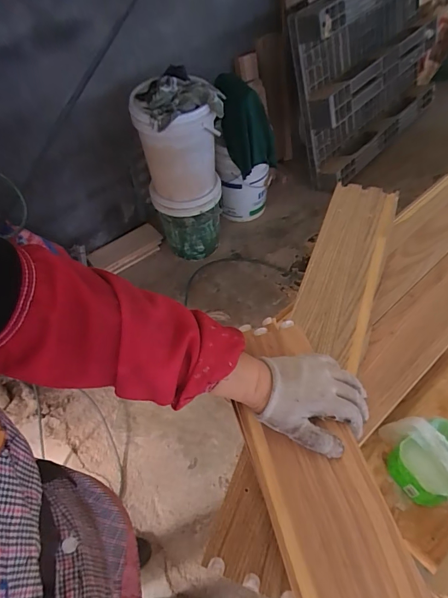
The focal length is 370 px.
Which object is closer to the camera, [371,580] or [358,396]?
[371,580]

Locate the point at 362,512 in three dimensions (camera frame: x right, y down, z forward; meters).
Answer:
(0.138, 0.213, 0.353)

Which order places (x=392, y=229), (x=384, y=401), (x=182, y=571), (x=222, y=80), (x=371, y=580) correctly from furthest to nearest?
(x=222, y=80), (x=182, y=571), (x=392, y=229), (x=384, y=401), (x=371, y=580)

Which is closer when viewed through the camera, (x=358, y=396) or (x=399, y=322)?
(x=358, y=396)

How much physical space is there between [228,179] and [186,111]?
574 mm

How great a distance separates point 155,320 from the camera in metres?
0.338

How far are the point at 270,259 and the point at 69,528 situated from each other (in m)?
1.714

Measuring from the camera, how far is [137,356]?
1.069 ft

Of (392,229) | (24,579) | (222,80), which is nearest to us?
(24,579)

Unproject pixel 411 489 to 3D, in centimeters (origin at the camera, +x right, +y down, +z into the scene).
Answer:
(24.6, 25.1, 47.0)

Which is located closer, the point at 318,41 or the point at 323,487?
the point at 323,487

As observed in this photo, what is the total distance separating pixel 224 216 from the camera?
2085 millimetres

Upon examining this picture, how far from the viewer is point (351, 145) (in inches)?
87.31

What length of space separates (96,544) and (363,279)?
0.505m

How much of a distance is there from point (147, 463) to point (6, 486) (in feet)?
3.827

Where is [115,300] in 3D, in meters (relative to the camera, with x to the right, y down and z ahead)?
(-0.096, 0.002, 0.326)

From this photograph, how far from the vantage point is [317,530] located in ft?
1.147

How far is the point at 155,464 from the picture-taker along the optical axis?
129.7 centimetres

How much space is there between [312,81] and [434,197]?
4.428 ft

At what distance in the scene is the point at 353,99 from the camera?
190.0 centimetres

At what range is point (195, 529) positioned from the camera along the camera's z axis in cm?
115.7

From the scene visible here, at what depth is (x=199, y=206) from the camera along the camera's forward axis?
1.666 m

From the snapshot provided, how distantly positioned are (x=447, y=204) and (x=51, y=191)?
1510 mm
